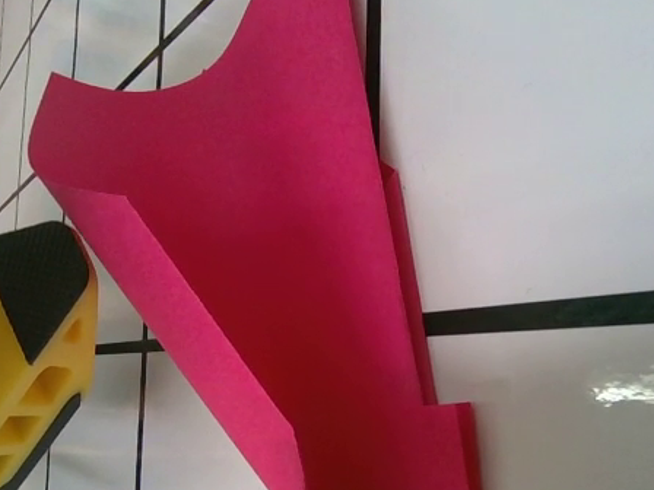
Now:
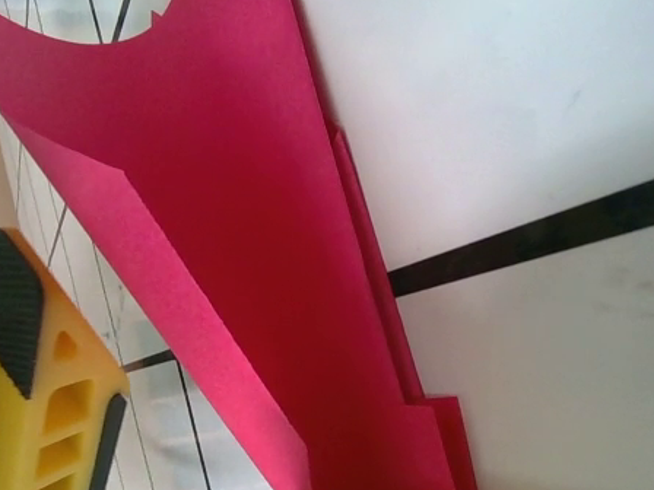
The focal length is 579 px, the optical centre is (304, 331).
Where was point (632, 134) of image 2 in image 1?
out of view
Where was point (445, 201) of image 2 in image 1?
[576, 253]
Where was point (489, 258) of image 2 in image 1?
[614, 313]
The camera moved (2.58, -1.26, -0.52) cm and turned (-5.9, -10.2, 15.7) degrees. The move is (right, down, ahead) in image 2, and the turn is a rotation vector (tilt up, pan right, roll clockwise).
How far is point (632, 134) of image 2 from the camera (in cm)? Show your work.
Same point in image 1: out of view, so can't triangulate
Depth by eye ≈ 5.1 cm
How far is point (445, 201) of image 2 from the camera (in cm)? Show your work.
Same point in image 1: (576, 253)
Lens distortion: small
Without the rotation = (576, 253) rotated by (5.9, 10.2, -15.7) degrees = (678, 84)
Parallax in x = 678 - 445 = 233 px
Pixels from centre = 678 - 304 = 374 px
Depth = (focal length * move right - pixels from centre * move ahead) / parallax = (579 * 2.58 - 374 * (-0.52)) / 233 = (1493.82 - (-194.48)) / 233 = 1688.3 / 233 = 7.2 cm
